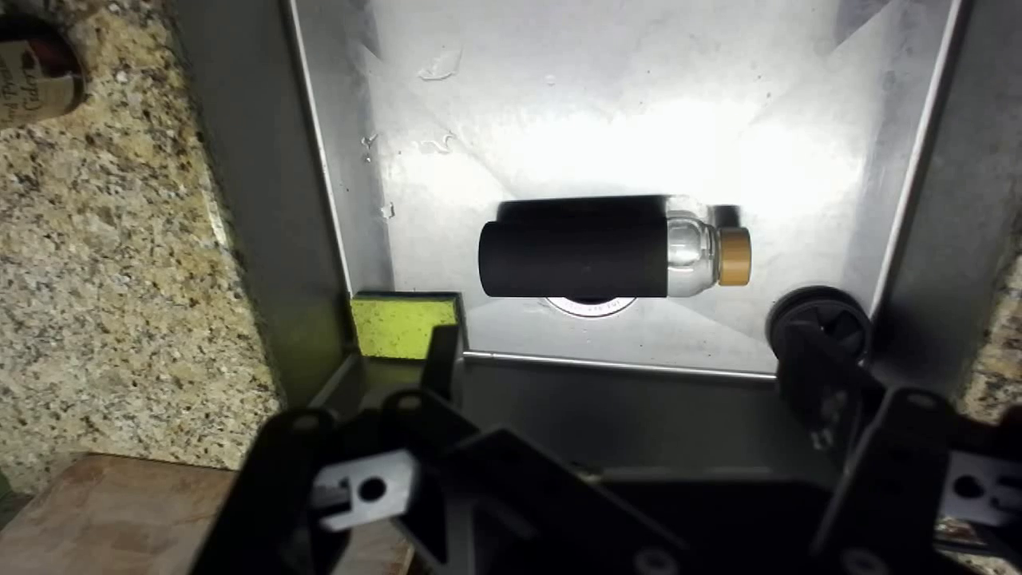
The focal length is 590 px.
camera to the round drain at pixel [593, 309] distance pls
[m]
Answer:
Approx. 0.611 meters.
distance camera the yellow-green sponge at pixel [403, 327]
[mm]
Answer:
Approx. 661 millimeters.
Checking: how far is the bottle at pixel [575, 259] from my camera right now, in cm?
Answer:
Approx. 51.4 centimeters.
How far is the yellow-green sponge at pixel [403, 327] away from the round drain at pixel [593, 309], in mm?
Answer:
Approx. 215 millimeters.
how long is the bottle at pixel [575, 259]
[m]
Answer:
Approx. 0.234 meters.
